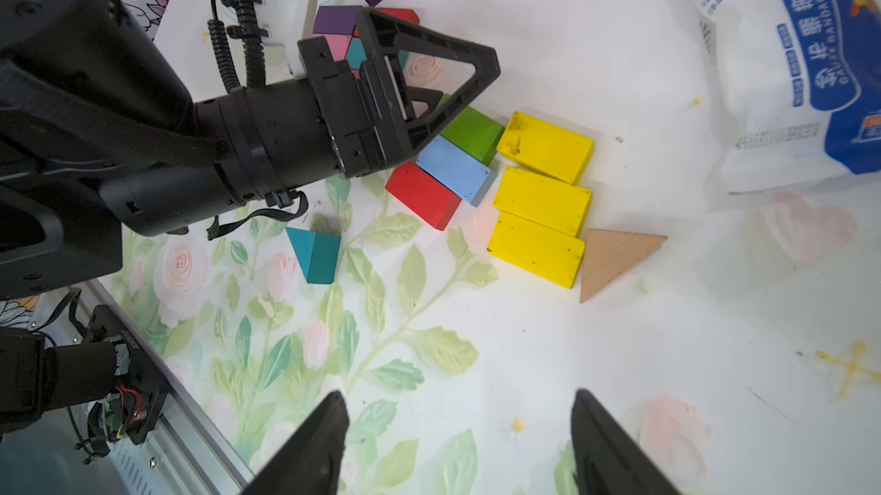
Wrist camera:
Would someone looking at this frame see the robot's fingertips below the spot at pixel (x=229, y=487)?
no
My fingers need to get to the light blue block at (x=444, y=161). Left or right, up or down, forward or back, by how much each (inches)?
0.5 to the left, 0.1 up and 7.5 forward
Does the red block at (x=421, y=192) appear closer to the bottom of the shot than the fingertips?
no
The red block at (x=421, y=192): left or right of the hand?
left
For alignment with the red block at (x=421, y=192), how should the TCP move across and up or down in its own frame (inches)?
1.2 to the left and 0.8 down
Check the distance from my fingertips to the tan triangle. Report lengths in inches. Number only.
5.5
